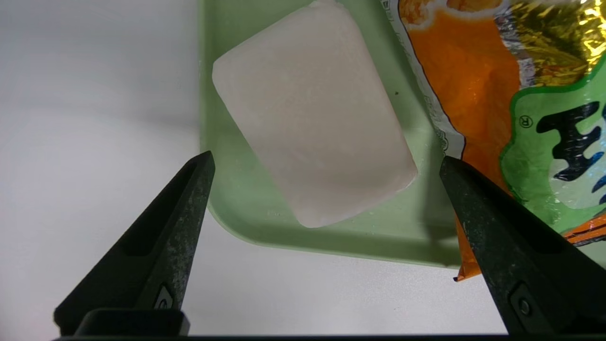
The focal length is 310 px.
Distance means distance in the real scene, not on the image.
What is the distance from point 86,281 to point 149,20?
0.390 ft

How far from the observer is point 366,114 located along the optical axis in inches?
4.77

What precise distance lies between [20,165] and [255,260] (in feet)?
0.47

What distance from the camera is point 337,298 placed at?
0.654 feet

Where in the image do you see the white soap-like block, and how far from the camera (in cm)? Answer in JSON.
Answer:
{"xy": [312, 113], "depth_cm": 12.1}

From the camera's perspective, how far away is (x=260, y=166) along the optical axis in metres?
0.16

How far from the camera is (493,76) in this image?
95 mm

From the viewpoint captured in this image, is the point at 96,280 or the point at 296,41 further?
the point at 296,41

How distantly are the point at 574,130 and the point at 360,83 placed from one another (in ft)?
0.22

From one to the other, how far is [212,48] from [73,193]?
12.1 centimetres

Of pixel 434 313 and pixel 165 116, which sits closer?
pixel 165 116

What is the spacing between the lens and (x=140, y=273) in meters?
0.07

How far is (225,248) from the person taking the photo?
187mm

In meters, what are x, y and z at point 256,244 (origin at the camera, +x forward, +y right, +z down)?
(0.174, -0.026, 0.041)

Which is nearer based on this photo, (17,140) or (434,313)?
(17,140)

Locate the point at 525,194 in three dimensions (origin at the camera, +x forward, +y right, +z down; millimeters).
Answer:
(107, 79, 8)

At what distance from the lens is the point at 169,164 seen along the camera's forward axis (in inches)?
6.53

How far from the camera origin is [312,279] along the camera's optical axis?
194 millimetres
